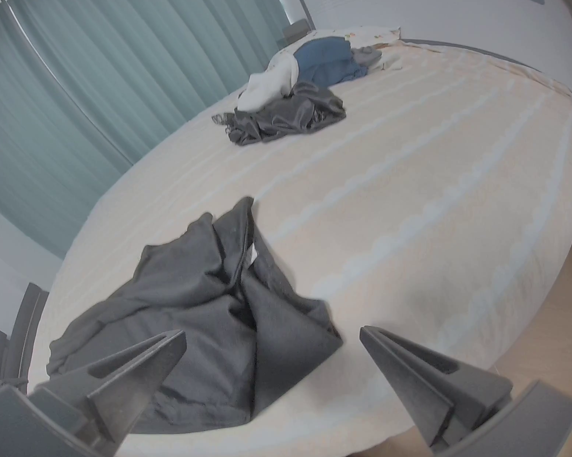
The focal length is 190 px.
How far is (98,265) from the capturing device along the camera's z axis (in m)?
0.35

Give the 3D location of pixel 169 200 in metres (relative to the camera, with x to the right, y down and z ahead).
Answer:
(-0.245, -0.062, 0.359)

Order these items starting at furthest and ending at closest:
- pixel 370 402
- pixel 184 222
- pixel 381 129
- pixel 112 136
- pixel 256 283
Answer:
pixel 112 136
pixel 184 222
pixel 381 129
pixel 256 283
pixel 370 402

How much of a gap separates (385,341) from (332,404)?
0.06m

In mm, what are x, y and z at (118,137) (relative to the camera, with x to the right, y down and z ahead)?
(-1295, -742, 1083)

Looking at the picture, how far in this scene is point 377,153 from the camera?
0.21 metres

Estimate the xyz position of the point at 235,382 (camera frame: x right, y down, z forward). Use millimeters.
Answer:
(-32, 105, 104)

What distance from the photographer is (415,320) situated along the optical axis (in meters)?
0.10

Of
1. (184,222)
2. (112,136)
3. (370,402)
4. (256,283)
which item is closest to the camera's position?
(370,402)

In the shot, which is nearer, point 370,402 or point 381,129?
point 370,402

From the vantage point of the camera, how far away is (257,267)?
16.1cm

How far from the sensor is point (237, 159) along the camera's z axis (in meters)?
0.34

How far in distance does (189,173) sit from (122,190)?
0.65 m

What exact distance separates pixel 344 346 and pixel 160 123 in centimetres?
172.2

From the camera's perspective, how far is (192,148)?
53.0 cm

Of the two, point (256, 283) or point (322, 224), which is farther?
point (322, 224)

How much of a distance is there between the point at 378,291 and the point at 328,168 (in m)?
0.15

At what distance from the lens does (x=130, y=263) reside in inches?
10.95

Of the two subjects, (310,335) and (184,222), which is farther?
(184,222)

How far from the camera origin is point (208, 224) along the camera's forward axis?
22.5 cm

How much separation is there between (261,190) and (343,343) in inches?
7.83

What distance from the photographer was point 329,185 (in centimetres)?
20.7

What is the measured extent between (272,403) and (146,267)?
23.9 cm
